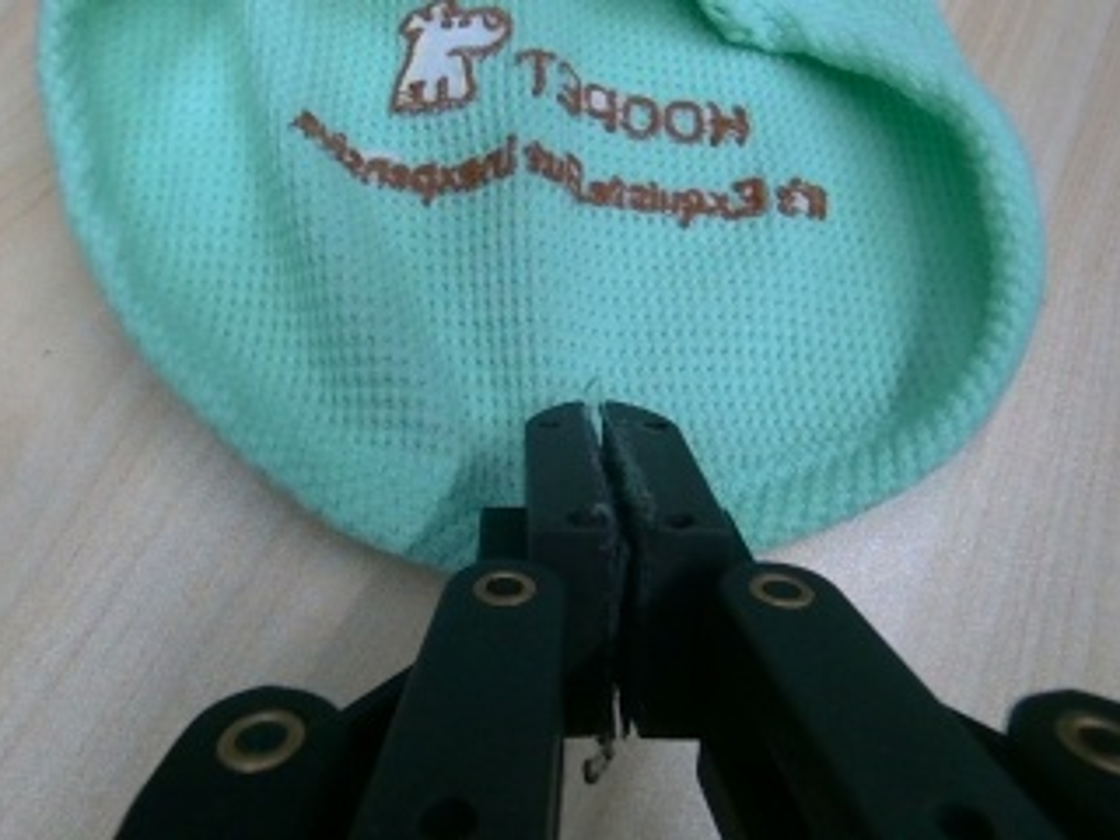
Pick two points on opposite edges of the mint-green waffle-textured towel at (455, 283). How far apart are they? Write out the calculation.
Actual span ≈ 13.0 cm
Opposite edges: (99, 283), (1037, 283)
Apparent span = 1037 − 99 = 938 px
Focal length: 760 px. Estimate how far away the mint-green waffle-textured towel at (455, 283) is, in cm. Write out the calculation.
Depth = focal length × actual span / apparent span = 760 × 13.0 / 938 = 10.5 cm
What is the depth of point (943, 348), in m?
0.11
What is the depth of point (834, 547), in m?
0.10
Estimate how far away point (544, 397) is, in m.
0.10
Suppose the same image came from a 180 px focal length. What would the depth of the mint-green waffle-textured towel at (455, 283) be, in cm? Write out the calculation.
Depth = focal length × actual span / apparent span = 180 × 13.0 / 938 = 2.5 cm
